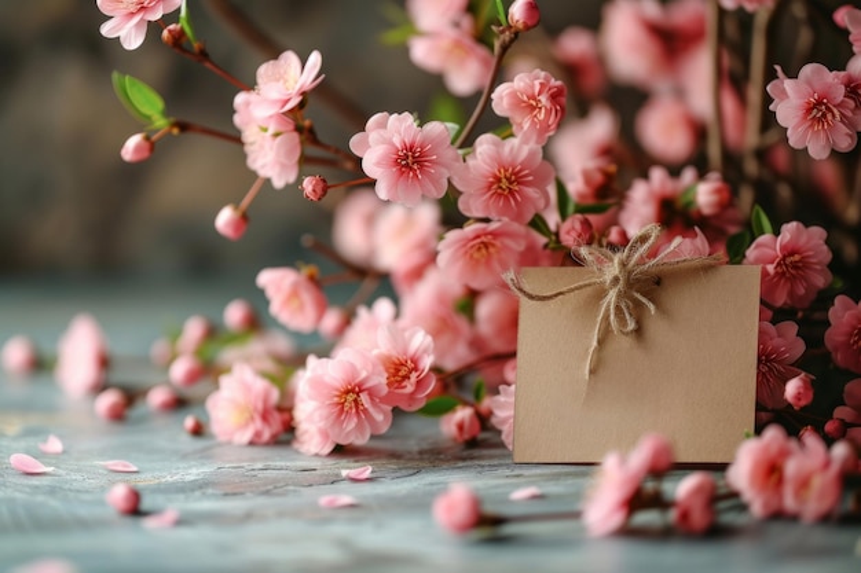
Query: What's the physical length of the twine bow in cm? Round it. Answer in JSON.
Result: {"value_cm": 7}
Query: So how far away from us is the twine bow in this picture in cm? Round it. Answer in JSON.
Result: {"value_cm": 55}
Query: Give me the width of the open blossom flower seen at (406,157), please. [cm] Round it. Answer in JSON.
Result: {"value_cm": 4}
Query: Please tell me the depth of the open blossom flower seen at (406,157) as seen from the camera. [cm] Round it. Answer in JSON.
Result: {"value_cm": 55}
